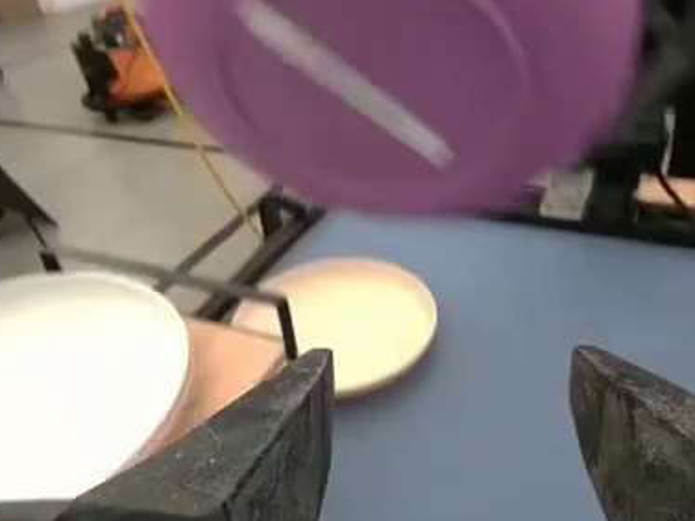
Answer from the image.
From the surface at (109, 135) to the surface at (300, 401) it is 4129 millimeters.
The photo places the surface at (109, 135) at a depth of 3866 millimeters.
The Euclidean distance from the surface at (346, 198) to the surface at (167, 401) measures 145 millimeters.
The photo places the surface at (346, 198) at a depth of 292 millimeters.
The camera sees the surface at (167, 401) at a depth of 324 millimeters.
